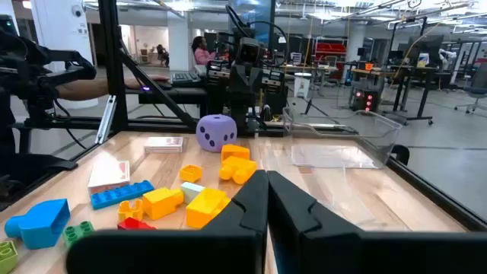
Gripper needs to go left or right to reach the long blue brick at [103, 199]? Hmm, left.
where's the big blue brick at [38, 227] from the tool tip, lateral vertical and depth Head 263 millimeters to the left, 153 millimeters down and 149 millimeters forward.
Which vertical way does the arm shift, in its camera's picture, to aim straight at the long blue brick at [103, 199]? It's down.
how far do I still have to push forward to be even with the long blue brick at [103, 199] Around 243 millimeters forward.
